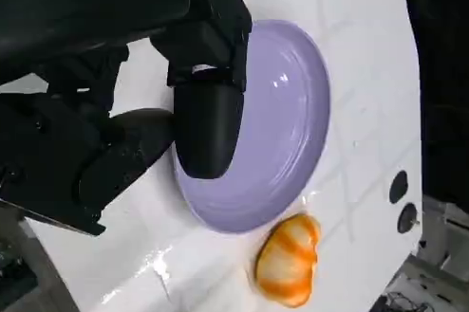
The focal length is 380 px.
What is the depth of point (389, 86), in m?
0.517
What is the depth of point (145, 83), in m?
0.280
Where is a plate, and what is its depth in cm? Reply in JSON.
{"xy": [287, 109], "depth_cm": 37.8}
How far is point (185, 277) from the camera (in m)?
0.343
